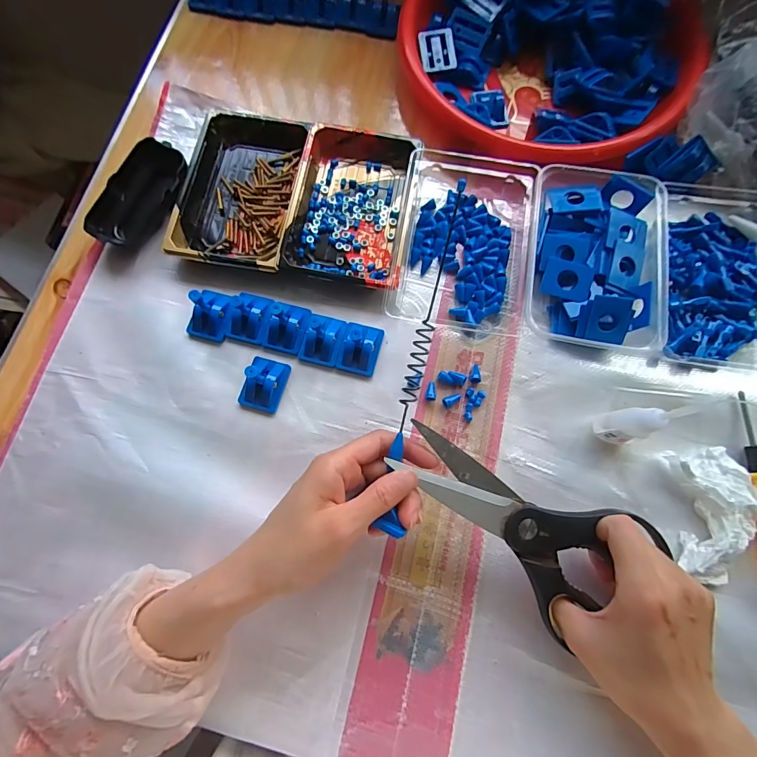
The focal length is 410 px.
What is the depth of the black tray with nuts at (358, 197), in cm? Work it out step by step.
Edge pixels: (362, 131), (338, 278)
Real span: about 14.1 cm
Span in pixels = sqrt((362 - 338)^2 + (278 - 131)^2) = 149 px
Distance from the camera = focal length * real span / span in pixels = 410 * 14.1 / 149 = 38.8 cm
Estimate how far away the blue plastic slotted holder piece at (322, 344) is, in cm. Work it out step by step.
Edge pixels: (329, 317), (315, 364)
Real span: about 4.3 cm
Span in pixels = sqrt((329 - 315)^2 + (364 - 317)^2) = 49 px
Distance from the camera = focal length * real span / span in pixels = 410 * 4.3 / 49 = 36.0 cm
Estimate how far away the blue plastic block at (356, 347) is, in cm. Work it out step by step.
Edge pixels: (366, 325), (352, 374)
Real span: about 4.4 cm
Span in pixels = sqrt((366 - 352)^2 + (374 - 325)^2) = 51 px
Distance from the camera = focal length * real span / span in pixels = 410 * 4.4 / 51 = 35.4 cm
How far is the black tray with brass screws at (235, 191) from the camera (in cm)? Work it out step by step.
Edge pixels: (253, 115), (219, 263)
Real span: about 14.6 cm
Span in pixels = sqrt((253 - 219)^2 + (263 - 115)^2) = 152 px
Distance from the camera = focal length * real span / span in pixels = 410 * 14.6 / 152 = 39.4 cm
